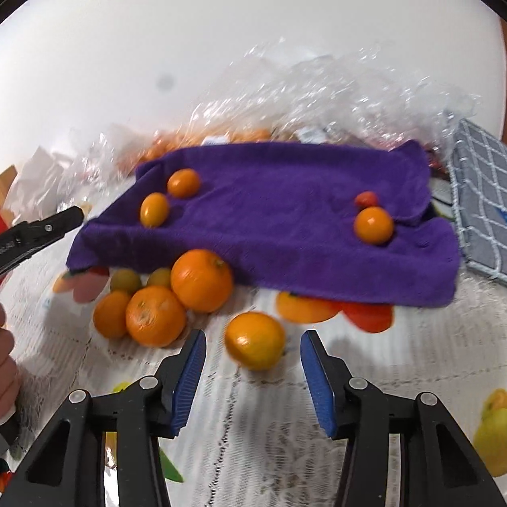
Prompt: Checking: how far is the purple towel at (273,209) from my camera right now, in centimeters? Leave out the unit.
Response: 24.1

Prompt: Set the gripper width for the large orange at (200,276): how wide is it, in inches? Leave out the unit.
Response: 1.6

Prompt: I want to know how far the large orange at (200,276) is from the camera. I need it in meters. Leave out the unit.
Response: 0.149

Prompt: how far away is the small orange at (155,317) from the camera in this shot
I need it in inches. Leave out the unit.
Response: 5.5

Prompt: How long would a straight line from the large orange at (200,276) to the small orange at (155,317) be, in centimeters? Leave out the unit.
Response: 3.8

